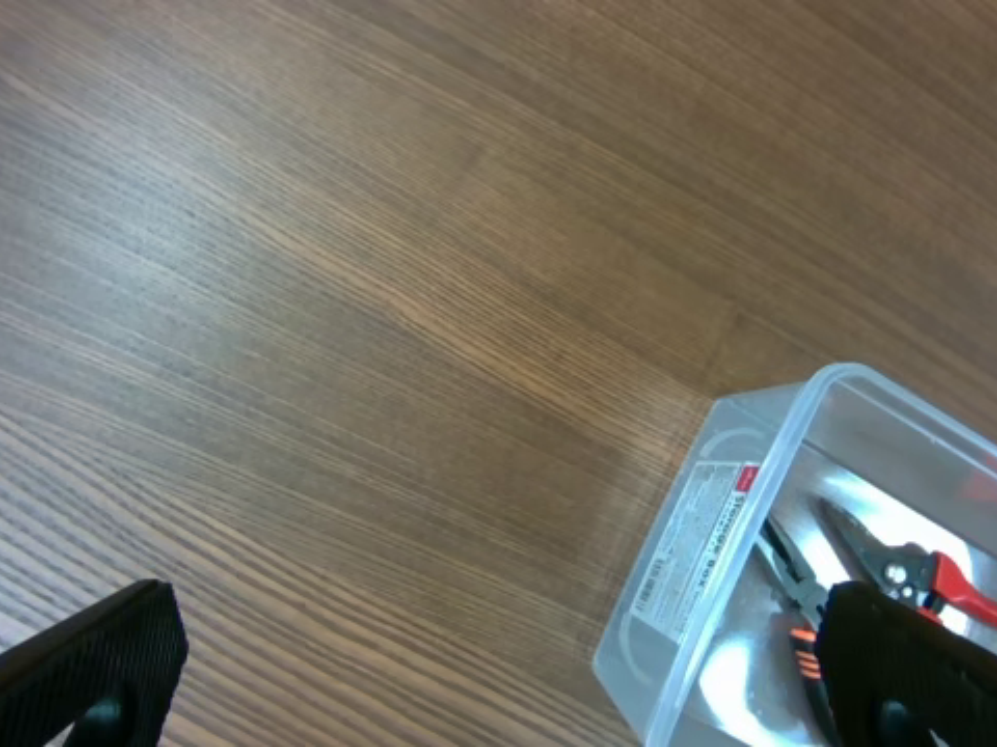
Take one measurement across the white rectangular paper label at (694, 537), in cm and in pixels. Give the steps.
True size ≈ 7.7 cm
Endpoints: (654, 627), (728, 464)
Size in pixels = √((728 - 654)² + (627 - 464)²) = 179 px
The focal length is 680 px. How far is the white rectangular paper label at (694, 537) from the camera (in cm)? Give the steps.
Distance = focal length · true size / size in pixels = 680 · 7.7 / 179 = 29.3 cm
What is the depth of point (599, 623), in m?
0.34
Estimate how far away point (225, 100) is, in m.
0.32
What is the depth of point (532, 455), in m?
0.34
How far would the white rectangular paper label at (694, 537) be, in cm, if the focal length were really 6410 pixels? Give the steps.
Distance = focal length · true size / size in pixels = 6410 · 7.7 / 179 = 275.7 cm
